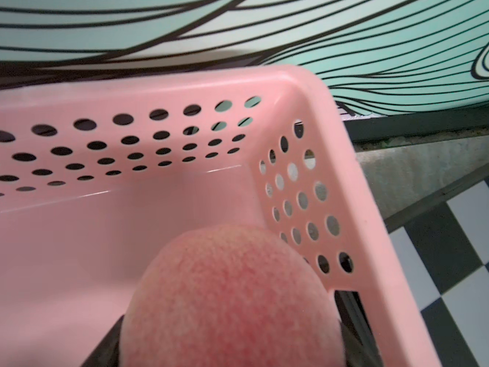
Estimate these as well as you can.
Relative to the end effector, the pink basket at (40, 187) falls on the left.
Along where the gripper points, the separation between its tips and the pink basket at (40, 187) is 2 inches.
